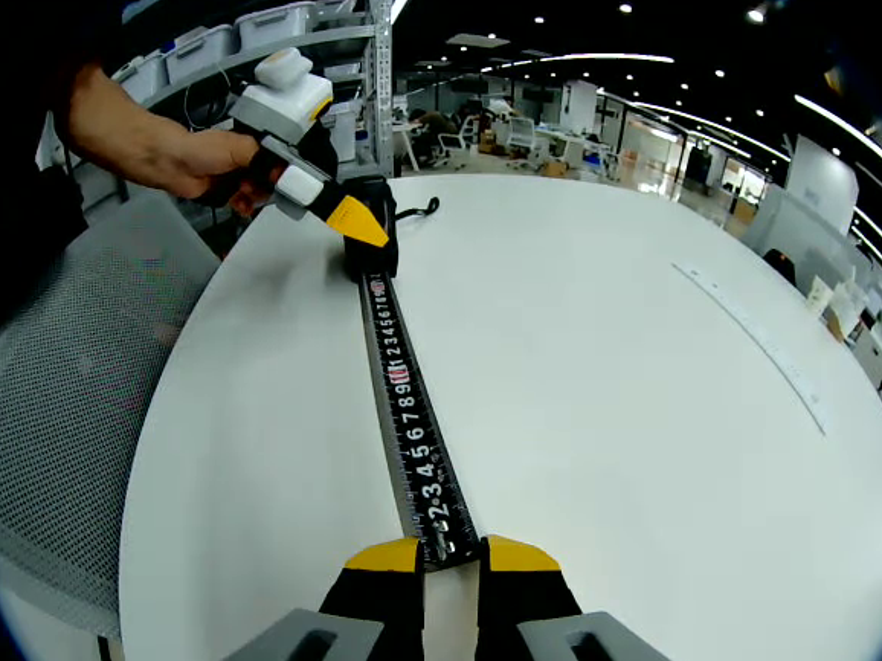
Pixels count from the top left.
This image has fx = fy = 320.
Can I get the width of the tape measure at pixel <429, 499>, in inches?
Close to 1.0 in.
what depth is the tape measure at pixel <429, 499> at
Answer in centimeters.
The depth is 12.2 cm.
